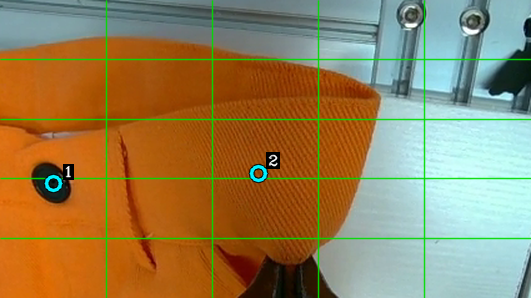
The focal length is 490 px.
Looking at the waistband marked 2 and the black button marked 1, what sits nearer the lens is the waistband.
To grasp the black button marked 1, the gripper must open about 21 mm.
